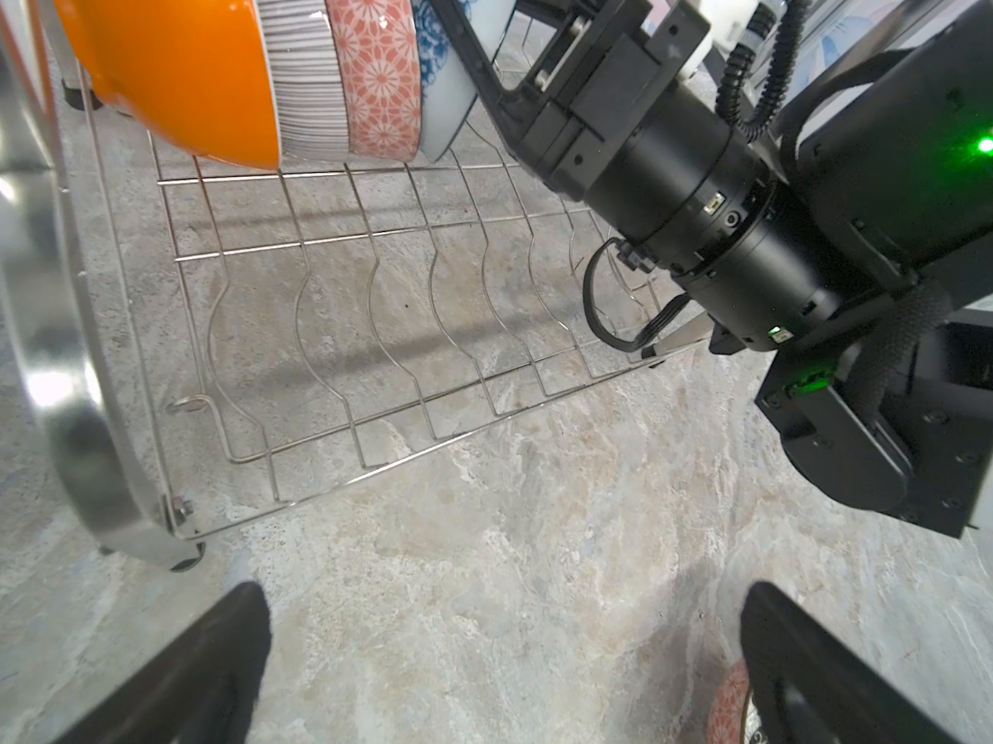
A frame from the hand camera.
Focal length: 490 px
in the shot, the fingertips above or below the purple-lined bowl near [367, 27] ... Below.
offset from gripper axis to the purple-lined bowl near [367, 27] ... Left: 5.3 centimetres, up: 9.8 centimetres.
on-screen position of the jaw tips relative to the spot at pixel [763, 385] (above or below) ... Below.
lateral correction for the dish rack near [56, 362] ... Left.
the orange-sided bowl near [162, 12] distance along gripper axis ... 12.3 centimetres.
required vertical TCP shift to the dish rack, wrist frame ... Up: 3.6 centimetres.
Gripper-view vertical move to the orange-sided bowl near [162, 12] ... Up.
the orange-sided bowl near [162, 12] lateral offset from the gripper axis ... Left: 11.0 centimetres.
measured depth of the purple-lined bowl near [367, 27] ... 19.0 centimetres.
